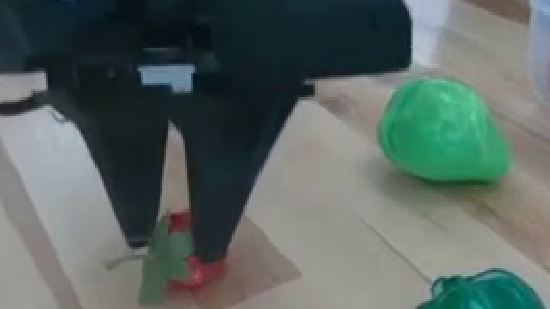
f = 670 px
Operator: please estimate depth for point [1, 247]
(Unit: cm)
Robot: 31.1 cm
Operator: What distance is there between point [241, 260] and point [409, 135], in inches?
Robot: 3.9 in
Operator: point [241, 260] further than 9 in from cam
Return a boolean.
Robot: true
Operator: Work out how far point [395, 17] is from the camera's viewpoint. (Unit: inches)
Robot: 8.7 in
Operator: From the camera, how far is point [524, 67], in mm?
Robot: 446 mm
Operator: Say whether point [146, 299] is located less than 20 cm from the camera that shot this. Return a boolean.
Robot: false
